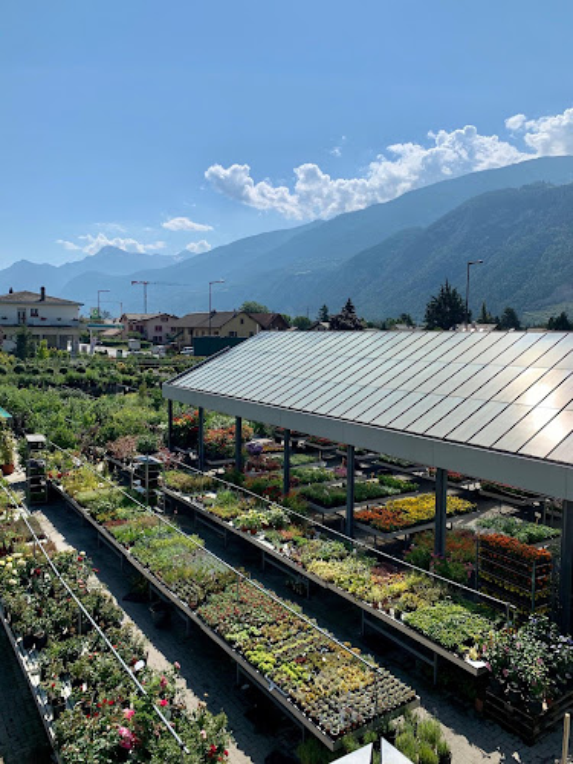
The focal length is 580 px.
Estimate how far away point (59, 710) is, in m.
7.609
